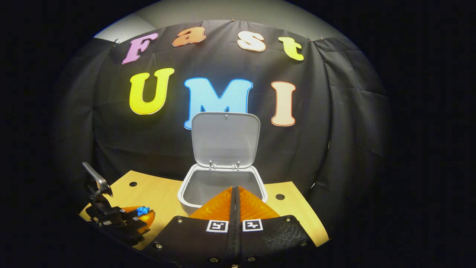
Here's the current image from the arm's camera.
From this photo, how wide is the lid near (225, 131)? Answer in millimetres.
Roughly 196 millimetres.
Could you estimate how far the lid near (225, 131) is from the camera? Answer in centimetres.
Close to 33.7 centimetres.
